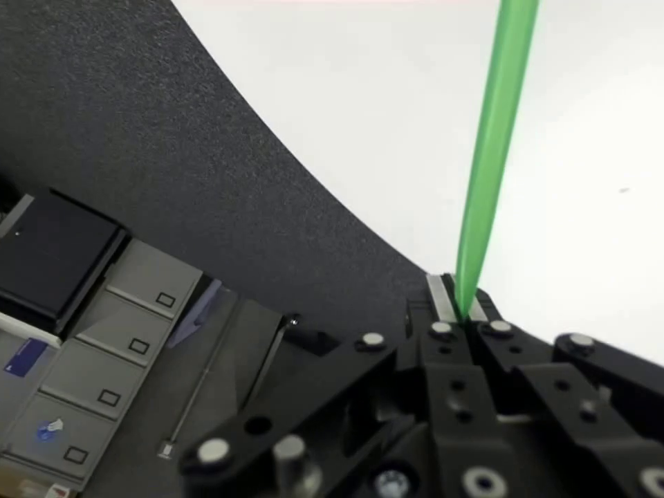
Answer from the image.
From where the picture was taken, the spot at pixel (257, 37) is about 31.2 cm away.
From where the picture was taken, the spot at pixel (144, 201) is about 245.5 cm away.
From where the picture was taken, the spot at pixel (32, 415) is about 252.6 cm away.
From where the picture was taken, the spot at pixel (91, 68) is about 166.1 cm away.
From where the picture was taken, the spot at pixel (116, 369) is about 274.4 cm away.
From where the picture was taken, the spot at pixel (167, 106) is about 169.0 cm away.
